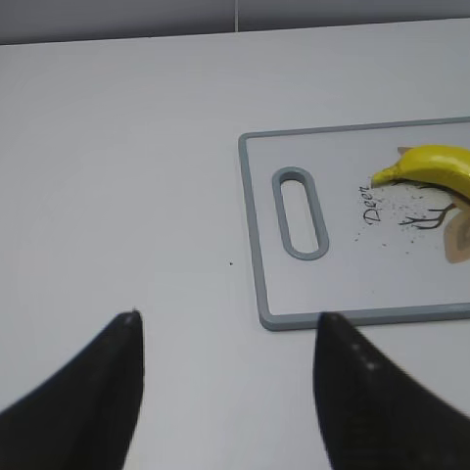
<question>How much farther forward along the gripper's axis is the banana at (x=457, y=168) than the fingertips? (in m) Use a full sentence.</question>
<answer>The gripper's remaining advance to be level with the banana at (x=457, y=168) is 0.325 m.</answer>
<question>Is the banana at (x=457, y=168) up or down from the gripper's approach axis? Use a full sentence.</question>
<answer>For pointing at the banana at (x=457, y=168), the required vertical shift in the gripper's frame is down.</answer>
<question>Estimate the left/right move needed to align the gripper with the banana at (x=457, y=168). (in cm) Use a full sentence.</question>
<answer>In the left-right direction, the banana at (x=457, y=168) is displaced from the claw by 20.9 cm right.</answer>
